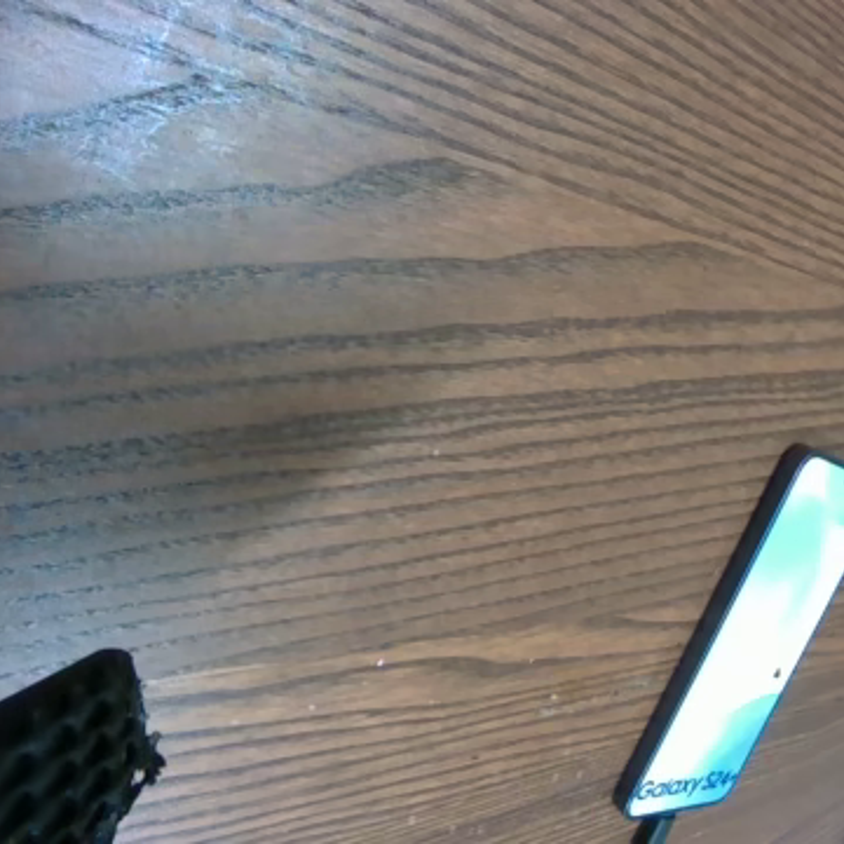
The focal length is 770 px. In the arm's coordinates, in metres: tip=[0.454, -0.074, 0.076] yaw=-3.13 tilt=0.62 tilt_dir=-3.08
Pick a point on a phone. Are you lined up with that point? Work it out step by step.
Phone: at (821, 500)
Going straight down, the gripper lands at: (278, 450)
Offset right in the image ≈ 0.193 m
Offset up in the image ≈ -0.072 m
Image right, in the arm's axes = (cos(yaw), sin(yaw)) = (cos(-3.13), sin(-3.13)) = (-1.000, -0.012)
Image up, in the arm's axes = (-sin(yaw), cos(yaw)) = (0.012, -1.000)
Move = offset right · image right + offset up · image up = 0.193 · (-1.000, -0.012) + (-0.072) · (0.012, -1.000) = (-0.194, 0.070) m
Target = tip + move = (0.454, -0.074) + (-0.194, 0.070) = (0.260, -0.004) m
Length of the move = √((-0.194)² + 0.070²) = 0.206 m
Lined up (within 0.02 m)? 0.206 ≥ 0.02, so no
